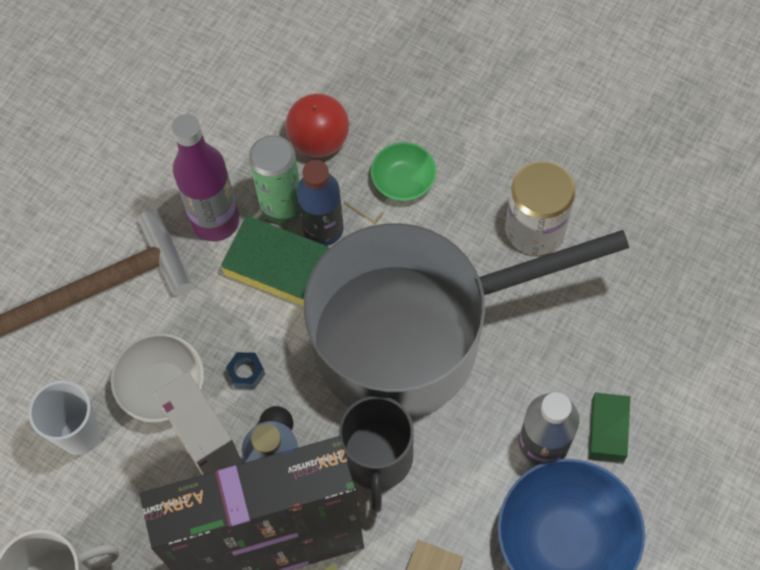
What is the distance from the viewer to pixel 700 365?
4.965ft

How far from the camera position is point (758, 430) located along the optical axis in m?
1.48

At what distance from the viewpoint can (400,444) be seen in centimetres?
148.0

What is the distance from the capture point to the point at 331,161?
1.63m

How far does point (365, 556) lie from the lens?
1.44 meters

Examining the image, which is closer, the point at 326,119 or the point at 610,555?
the point at 610,555

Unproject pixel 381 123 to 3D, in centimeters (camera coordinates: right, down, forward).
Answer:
(0.2, -20.4, 164.7)

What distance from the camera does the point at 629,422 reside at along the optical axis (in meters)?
1.49

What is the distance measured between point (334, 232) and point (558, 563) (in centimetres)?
46.5

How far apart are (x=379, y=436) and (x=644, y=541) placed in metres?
0.32

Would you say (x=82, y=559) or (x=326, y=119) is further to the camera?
(x=326, y=119)

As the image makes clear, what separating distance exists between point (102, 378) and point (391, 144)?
1.478 feet

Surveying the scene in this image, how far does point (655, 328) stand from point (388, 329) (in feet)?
1.03

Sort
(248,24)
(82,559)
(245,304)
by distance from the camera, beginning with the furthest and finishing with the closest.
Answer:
(248,24)
(245,304)
(82,559)

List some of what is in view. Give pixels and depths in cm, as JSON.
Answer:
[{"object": "bottle", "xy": [320, 203], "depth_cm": 148.2}, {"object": "block", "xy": [609, 427], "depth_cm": 146.2}]

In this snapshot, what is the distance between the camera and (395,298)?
154.9cm

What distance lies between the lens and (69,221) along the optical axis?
1602mm

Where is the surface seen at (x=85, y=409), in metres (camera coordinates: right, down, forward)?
(-0.335, 0.142, 1.474)
